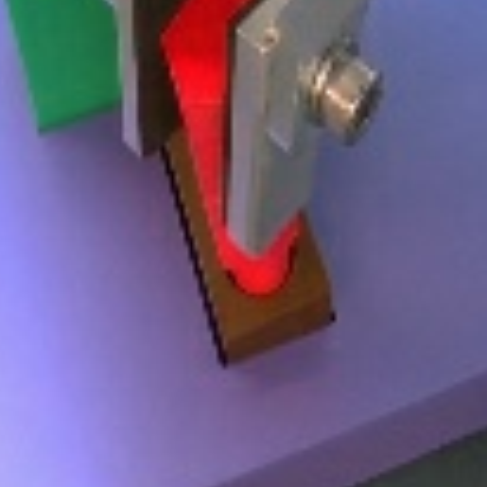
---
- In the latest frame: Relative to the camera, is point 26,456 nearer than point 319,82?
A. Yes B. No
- B.
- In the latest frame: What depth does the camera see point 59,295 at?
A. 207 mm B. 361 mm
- A.
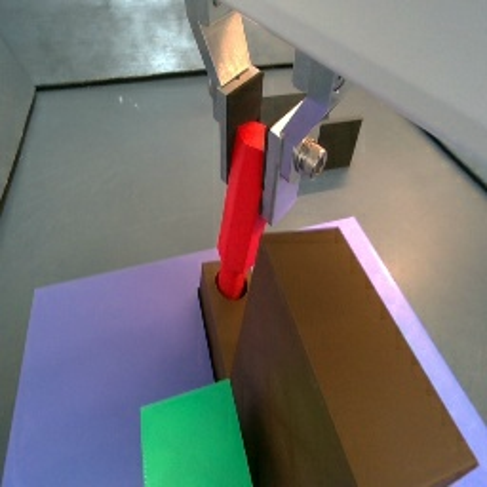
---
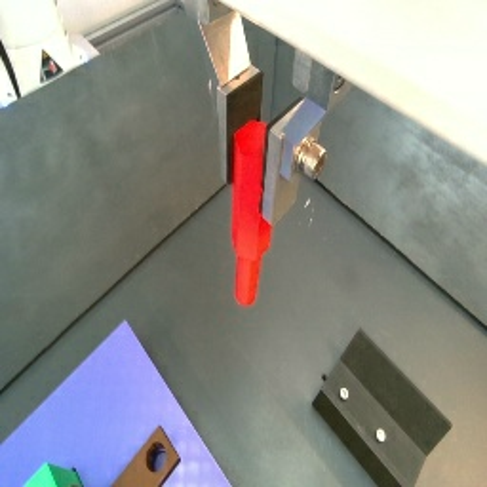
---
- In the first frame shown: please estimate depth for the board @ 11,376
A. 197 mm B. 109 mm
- A.
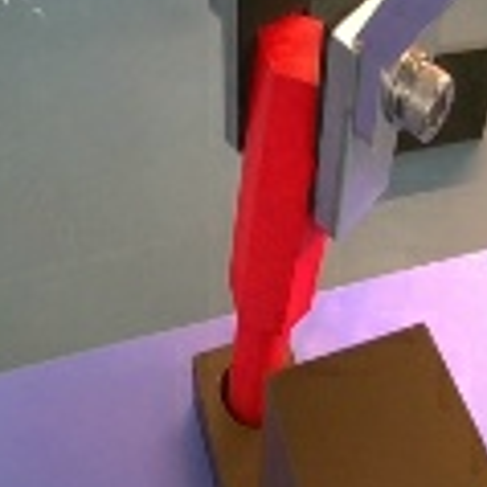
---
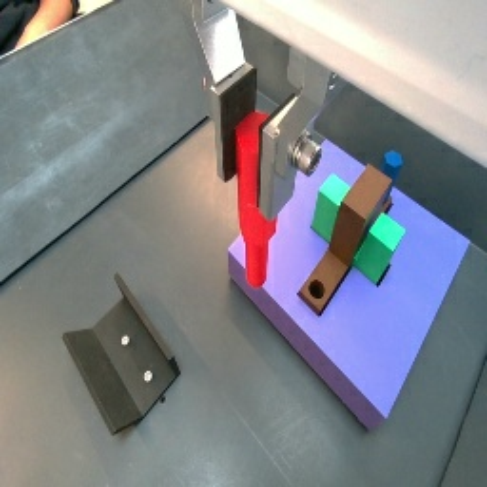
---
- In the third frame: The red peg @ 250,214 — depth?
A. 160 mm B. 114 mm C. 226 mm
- A.
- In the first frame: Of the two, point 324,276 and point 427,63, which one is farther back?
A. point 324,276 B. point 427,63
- B.
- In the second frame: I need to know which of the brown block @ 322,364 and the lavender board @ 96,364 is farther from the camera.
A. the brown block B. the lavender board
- B.
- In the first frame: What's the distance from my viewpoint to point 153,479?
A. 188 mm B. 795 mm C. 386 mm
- A.
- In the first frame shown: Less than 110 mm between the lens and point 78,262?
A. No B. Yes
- A.
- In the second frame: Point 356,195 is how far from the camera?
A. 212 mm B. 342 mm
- B.
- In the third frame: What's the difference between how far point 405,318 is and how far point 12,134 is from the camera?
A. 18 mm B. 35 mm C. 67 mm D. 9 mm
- C.
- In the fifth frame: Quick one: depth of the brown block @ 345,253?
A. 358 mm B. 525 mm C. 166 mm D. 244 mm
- A.
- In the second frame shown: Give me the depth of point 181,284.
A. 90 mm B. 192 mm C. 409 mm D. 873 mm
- B.
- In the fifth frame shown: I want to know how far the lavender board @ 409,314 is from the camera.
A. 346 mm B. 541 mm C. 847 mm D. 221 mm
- A.
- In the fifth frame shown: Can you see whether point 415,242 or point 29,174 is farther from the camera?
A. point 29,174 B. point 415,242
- A.
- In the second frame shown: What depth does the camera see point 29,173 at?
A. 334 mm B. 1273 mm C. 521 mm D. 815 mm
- A.
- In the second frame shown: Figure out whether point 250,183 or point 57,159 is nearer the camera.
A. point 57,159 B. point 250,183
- B.
